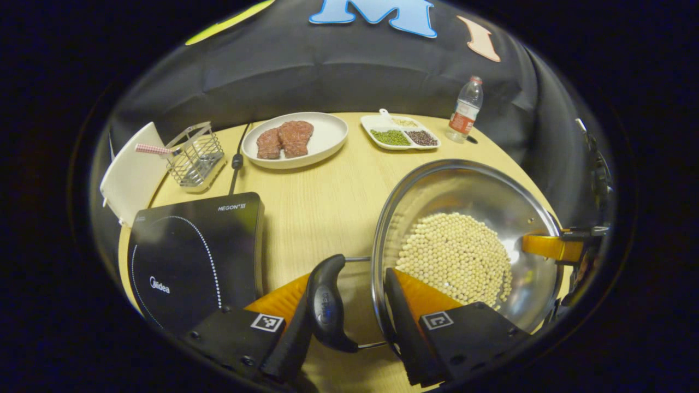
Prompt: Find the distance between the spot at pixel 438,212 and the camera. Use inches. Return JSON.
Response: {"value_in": 8.5}

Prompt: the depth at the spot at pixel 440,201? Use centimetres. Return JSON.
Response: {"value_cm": 20.7}

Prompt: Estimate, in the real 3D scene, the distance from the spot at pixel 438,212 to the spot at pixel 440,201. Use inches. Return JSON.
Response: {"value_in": 0.8}

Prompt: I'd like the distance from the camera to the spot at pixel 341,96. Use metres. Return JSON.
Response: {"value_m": 0.408}

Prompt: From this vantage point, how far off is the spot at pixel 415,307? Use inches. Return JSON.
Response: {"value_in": 3.2}

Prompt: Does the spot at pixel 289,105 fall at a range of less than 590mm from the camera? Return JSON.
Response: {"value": true}

